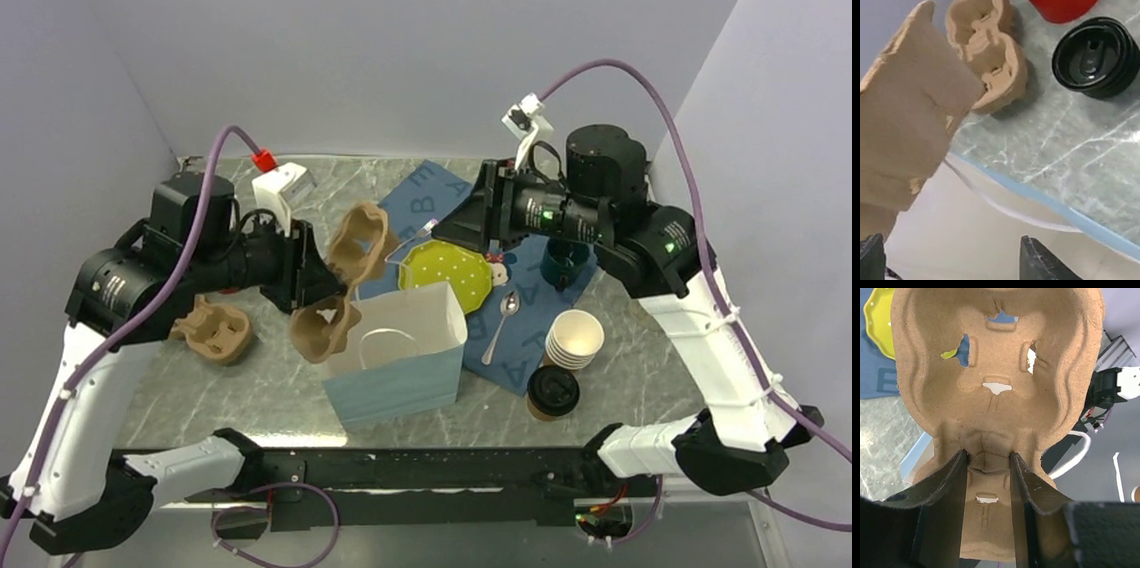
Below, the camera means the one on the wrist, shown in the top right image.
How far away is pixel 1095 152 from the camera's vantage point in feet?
2.00

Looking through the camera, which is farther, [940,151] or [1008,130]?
[1008,130]

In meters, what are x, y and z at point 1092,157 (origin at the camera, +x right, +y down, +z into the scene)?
(0.119, 0.024, 0.607)

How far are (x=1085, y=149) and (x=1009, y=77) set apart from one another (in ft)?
0.52

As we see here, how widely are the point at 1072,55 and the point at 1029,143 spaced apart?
0.454 ft

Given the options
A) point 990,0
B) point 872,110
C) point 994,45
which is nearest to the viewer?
point 872,110

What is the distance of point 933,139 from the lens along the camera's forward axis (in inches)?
7.97

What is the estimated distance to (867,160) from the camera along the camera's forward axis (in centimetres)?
19.0

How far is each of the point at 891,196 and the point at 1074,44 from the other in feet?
1.42

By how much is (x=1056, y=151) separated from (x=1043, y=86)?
10.7 centimetres

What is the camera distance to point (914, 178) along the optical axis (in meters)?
0.21

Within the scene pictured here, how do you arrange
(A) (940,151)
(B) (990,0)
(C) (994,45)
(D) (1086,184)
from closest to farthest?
(A) (940,151) → (D) (1086,184) → (C) (994,45) → (B) (990,0)

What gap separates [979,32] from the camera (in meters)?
0.71

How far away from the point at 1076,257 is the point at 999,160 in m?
0.19

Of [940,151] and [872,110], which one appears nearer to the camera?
[872,110]

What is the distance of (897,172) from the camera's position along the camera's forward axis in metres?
0.20

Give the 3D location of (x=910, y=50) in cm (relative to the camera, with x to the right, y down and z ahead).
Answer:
(-3.8, -3.7, 19.6)

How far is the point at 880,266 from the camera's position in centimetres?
13.8

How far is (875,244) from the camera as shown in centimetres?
13.3

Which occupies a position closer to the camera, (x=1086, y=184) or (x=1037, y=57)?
(x=1086, y=184)

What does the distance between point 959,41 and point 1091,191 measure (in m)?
0.32

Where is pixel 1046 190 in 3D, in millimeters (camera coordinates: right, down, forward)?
(63, 69, 629)

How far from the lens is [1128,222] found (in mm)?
552
